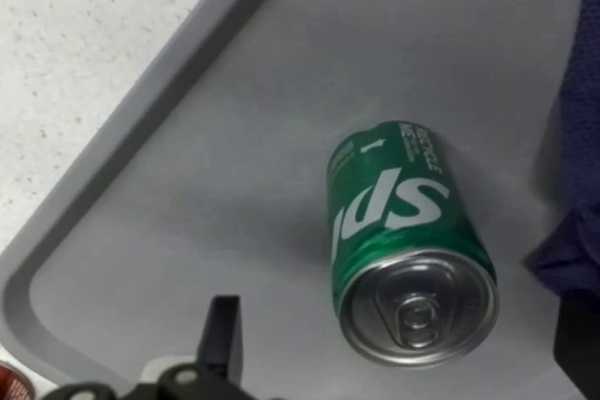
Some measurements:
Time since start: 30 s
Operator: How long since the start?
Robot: It has been 30 seconds since the start.
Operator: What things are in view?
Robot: A green Sprite can, a grey tray, a dark purple cloth, part of a red round object, a speckled white surface and parts of a black gripper.
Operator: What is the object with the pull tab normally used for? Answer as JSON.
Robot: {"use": "holding a soft drink"}
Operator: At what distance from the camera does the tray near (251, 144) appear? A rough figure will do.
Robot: approx. 11 in
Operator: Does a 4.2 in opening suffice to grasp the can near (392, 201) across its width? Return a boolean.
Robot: true
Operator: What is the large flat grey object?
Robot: A tray
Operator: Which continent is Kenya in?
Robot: Africa
